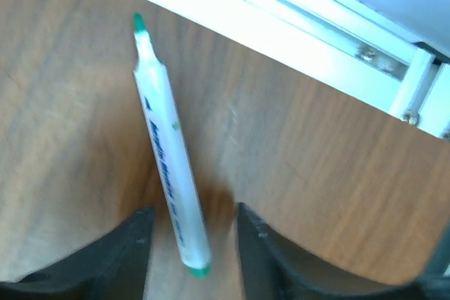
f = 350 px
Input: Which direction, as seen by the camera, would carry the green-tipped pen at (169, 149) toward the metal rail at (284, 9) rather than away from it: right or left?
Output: Right
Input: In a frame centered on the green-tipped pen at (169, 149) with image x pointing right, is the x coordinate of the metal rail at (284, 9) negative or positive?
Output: Positive
